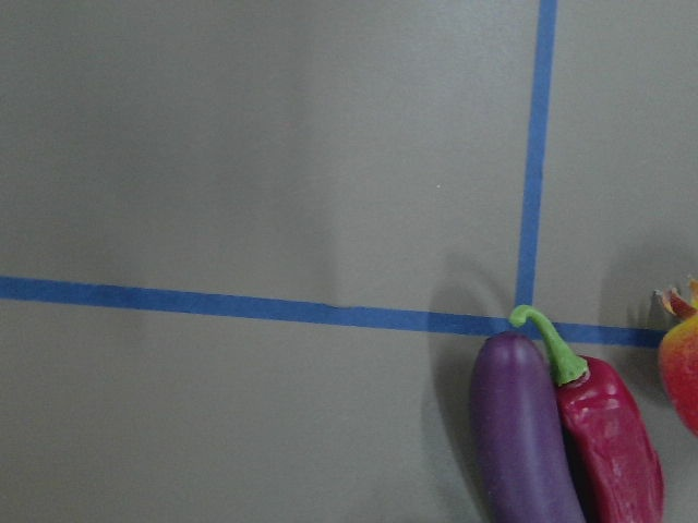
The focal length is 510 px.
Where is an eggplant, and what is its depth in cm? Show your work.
Location: (515, 418)
Opposite edges: (474, 443), (561, 423)
Span in the image = √((561 - 474)² + (443 - 423)²) = 89 px
Actual span ≈ 3.9 cm
Depth = focal length · actual span / span in the image = 510 · 3.9 / 89 = 22.3 cm
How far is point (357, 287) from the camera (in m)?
0.247
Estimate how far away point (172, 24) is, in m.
0.232
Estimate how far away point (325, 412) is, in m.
0.245
